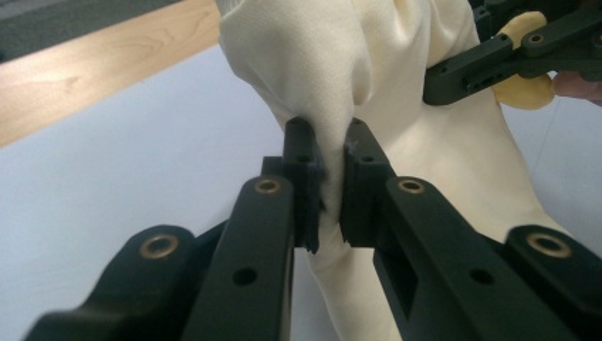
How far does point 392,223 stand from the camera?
74 mm

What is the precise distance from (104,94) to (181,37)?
0.102 m

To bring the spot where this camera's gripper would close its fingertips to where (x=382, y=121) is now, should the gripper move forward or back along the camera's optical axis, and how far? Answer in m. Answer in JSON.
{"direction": "forward", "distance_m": 0.034}

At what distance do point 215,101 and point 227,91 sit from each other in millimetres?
16

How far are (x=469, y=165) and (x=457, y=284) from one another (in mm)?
146

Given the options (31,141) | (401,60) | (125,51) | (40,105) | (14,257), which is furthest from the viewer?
(125,51)

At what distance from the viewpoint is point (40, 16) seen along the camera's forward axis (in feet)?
3.642

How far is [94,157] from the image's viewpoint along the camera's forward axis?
20.6cm

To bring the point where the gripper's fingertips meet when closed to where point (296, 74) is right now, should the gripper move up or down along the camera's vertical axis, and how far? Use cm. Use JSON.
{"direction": "up", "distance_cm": 2.5}

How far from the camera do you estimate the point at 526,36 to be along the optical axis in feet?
0.429

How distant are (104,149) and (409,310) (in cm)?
21.7

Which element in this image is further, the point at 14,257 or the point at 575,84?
the point at 14,257

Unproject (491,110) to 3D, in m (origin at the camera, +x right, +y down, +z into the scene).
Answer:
(0.104, -0.033, 0.167)

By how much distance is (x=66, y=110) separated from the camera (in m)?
0.241

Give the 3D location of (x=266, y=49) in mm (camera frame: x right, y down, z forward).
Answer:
(-11, -39, 98)

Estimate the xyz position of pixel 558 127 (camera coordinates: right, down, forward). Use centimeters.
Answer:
(28.0, -4.7, 33.2)

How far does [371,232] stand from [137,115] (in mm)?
208

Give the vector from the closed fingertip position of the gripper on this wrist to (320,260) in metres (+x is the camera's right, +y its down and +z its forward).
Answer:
(0.002, 0.037, 0.004)

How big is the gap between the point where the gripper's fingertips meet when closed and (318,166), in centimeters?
1.5

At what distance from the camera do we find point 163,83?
251 mm

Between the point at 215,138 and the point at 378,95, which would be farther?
the point at 215,138

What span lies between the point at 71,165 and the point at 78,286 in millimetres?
80

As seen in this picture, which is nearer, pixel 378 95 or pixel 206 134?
pixel 378 95

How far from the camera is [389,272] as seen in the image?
0.080 metres

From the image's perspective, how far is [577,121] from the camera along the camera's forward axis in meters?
0.347

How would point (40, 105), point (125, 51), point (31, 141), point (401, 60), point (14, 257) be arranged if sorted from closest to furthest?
point (401, 60)
point (14, 257)
point (31, 141)
point (40, 105)
point (125, 51)

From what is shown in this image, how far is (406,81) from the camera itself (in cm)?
13.5
